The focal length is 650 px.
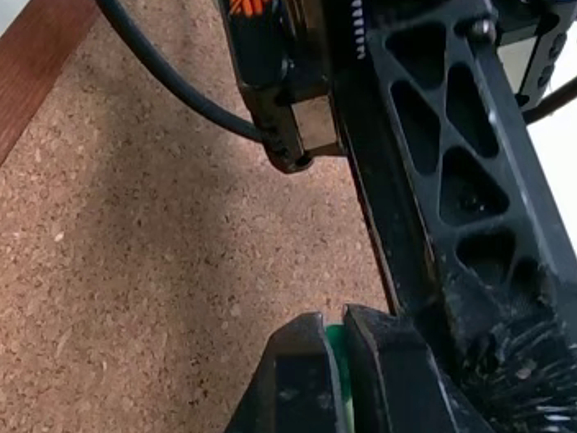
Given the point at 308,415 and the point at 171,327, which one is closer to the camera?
the point at 308,415

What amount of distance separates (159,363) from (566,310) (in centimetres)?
11.1

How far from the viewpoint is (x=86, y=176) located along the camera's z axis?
7.07 inches

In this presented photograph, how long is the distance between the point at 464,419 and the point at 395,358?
0.036ft

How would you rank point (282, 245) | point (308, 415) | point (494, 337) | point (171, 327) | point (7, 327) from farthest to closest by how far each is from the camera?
point (282, 245), point (171, 327), point (7, 327), point (494, 337), point (308, 415)

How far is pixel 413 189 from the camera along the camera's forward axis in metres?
0.101

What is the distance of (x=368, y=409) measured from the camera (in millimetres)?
74

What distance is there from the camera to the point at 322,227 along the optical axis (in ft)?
0.804

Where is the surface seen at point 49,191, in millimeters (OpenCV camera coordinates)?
(-63, -7, 170)

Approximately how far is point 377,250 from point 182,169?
116mm

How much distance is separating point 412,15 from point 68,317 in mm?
107

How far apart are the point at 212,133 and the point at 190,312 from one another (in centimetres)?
6.8

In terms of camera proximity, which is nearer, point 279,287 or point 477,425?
point 477,425

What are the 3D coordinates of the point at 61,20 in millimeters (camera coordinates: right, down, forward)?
(-68, -58, 196)

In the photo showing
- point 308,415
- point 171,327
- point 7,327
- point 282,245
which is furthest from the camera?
point 282,245

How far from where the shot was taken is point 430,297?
9.7 cm

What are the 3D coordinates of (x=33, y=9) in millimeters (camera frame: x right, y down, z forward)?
(-74, -60, 190)

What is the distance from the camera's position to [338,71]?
11.4 centimetres

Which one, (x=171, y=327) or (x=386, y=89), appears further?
(x=171, y=327)

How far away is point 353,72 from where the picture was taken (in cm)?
11.3

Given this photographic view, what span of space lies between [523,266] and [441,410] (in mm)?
35

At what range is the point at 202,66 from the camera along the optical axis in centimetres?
23.4

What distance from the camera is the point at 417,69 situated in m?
0.112
